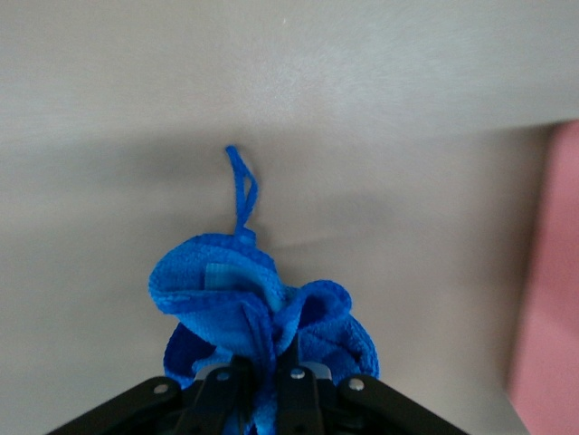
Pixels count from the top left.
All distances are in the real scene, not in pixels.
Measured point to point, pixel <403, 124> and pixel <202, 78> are 11.5 centimetres apart.
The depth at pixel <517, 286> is 22.8 centimetres.
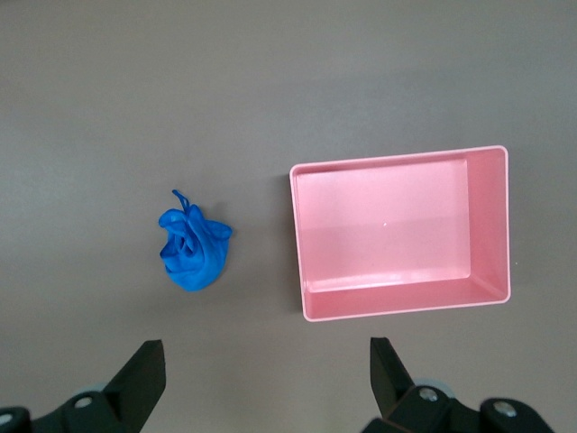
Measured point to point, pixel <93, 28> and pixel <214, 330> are 55.4 centimetres apart.
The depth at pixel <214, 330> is 63.8 centimetres.
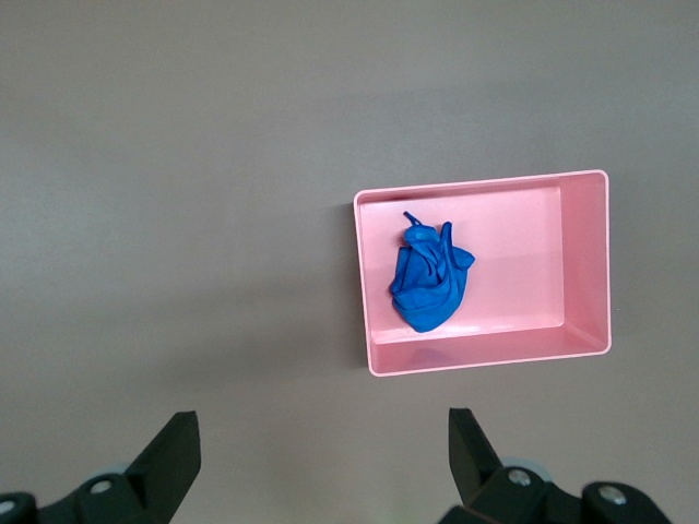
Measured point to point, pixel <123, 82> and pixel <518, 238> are 60.6 centimetres apart.
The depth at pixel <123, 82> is 58.6 centimetres.
